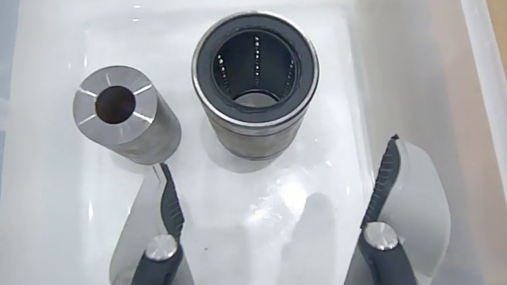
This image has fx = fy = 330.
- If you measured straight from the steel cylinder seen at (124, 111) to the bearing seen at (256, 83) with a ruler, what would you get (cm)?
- 6.6 cm
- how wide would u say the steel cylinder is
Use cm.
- 3.6 cm
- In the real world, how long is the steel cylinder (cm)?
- 5.4 cm
